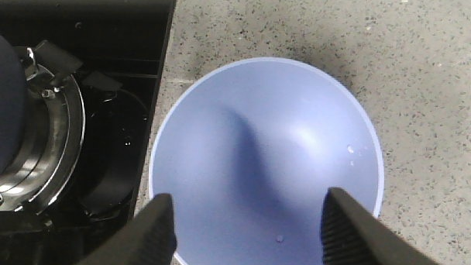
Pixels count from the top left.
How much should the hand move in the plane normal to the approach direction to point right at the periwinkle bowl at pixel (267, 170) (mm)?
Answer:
Right by 15 millimetres / down by 75 millimetres.
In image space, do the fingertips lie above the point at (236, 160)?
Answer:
No.
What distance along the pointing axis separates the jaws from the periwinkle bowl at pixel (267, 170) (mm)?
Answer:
165 millimetres.
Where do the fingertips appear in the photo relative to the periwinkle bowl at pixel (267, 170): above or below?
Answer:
Below.
